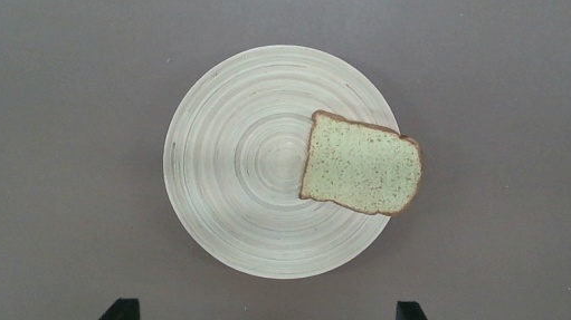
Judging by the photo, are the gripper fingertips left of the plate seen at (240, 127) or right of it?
right
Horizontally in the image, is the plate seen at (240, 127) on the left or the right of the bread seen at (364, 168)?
left
